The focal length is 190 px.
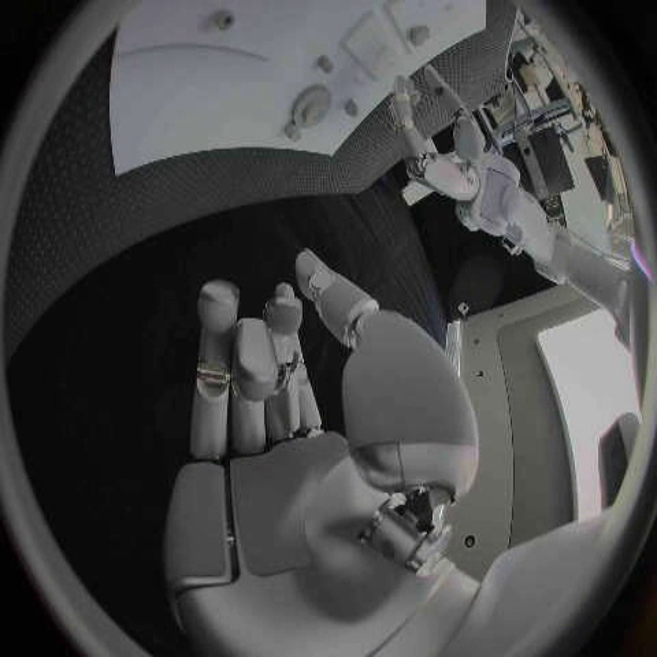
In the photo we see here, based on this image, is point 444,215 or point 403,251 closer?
point 403,251

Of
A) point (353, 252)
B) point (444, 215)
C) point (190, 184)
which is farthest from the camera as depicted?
point (444, 215)

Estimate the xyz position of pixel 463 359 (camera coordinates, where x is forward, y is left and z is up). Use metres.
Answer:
(1.873, -1.731, -0.312)

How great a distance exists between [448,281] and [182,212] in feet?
10.076

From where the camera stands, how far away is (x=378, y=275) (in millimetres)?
1239

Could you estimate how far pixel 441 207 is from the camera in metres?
2.114

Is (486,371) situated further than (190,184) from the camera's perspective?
Yes

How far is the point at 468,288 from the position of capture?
2.176 meters

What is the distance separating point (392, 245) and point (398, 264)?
0.154 metres

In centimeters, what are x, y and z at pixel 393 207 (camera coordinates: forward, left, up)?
(174.6, -75.9, 104.8)

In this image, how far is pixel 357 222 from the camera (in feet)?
3.793

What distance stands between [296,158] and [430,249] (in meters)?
2.850

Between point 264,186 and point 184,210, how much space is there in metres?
0.164

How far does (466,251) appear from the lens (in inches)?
81.05

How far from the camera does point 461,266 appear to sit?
7.103 ft

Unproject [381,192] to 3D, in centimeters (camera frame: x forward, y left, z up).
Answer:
(156.9, -56.8, 106.9)

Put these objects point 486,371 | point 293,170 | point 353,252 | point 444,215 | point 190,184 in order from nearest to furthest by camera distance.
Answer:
point 190,184 < point 293,170 < point 353,252 < point 486,371 < point 444,215

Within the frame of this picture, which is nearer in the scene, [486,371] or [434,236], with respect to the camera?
[486,371]

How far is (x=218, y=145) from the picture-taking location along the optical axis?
164 millimetres

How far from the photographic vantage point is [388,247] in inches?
56.99

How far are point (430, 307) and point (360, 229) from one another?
150.4 centimetres

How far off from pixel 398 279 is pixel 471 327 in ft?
5.188

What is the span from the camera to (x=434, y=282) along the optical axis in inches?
97.10
